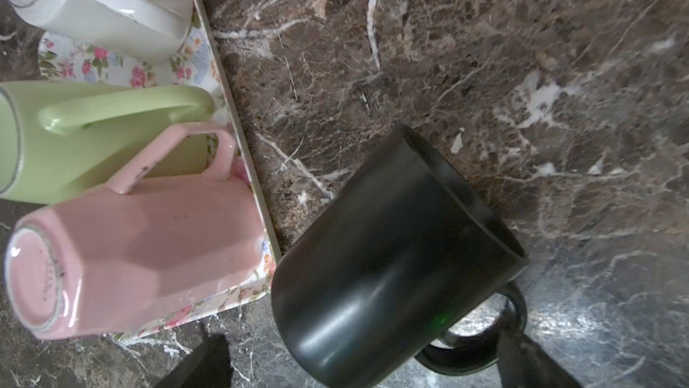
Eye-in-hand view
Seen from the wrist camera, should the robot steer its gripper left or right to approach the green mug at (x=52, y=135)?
left
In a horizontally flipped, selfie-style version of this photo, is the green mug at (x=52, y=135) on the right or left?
right
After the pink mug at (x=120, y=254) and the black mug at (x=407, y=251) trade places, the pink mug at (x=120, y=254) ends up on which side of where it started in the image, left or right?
right
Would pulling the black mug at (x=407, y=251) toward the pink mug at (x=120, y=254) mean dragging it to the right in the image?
no
